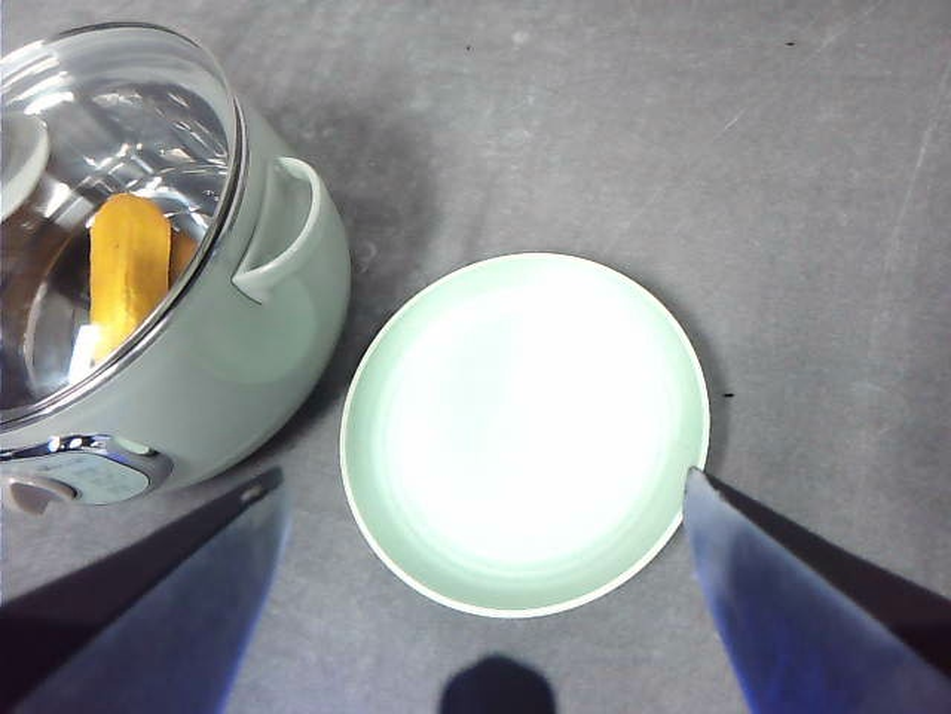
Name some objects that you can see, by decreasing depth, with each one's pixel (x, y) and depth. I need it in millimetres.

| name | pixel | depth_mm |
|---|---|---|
| glass pot lid | [121, 152] | 437 |
| yellow corn cob | [130, 237] | 405 |
| light green plate | [522, 438] | 376 |

